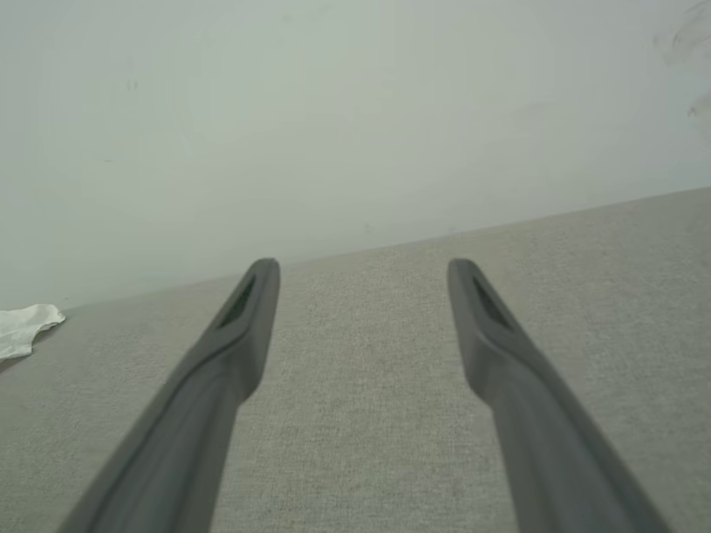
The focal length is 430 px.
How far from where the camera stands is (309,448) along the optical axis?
0.26 m

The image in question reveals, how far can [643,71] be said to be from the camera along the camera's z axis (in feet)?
1.68

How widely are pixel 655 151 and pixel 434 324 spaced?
18.23 inches

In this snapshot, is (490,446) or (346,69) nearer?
(490,446)

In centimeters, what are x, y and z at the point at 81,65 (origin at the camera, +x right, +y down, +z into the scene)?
(-40.7, -29.8, 60.8)

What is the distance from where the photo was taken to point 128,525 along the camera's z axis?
0.05 metres

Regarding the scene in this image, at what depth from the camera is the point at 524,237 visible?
40.7cm

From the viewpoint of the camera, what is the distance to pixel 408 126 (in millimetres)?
589

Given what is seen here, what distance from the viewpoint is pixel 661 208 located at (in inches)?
15.42

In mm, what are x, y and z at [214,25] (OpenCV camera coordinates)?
(-191, -325, 556)

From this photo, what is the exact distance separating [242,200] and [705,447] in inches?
24.79

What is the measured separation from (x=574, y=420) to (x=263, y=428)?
254 mm

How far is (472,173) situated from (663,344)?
1.314 feet

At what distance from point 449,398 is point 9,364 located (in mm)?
520

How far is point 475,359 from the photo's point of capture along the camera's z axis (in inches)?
3.31

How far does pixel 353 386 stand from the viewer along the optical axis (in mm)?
296

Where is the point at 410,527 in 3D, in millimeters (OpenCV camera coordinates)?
(27, 127, 210)

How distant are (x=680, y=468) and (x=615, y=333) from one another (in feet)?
0.30

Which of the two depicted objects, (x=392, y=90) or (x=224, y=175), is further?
(x=224, y=175)

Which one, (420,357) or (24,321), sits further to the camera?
(24,321)

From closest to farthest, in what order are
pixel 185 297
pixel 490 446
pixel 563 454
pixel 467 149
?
pixel 563 454
pixel 490 446
pixel 185 297
pixel 467 149

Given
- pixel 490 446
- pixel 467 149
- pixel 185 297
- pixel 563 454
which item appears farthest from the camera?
pixel 467 149

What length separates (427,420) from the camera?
256mm
